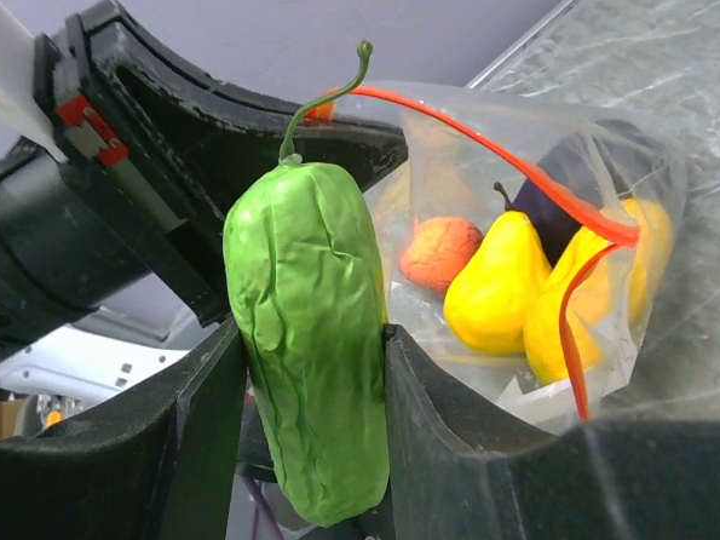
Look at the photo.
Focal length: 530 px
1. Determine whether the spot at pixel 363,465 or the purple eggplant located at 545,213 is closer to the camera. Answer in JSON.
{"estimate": "spot at pixel 363,465"}
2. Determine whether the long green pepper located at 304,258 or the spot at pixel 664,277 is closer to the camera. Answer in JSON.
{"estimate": "long green pepper located at 304,258"}
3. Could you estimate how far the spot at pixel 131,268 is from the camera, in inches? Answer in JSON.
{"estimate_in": 7.0}
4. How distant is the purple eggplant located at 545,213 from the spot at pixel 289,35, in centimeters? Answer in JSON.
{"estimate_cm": 30.8}
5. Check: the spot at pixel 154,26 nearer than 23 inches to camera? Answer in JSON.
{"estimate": true}
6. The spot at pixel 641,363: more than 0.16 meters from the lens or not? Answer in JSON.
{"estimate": true}
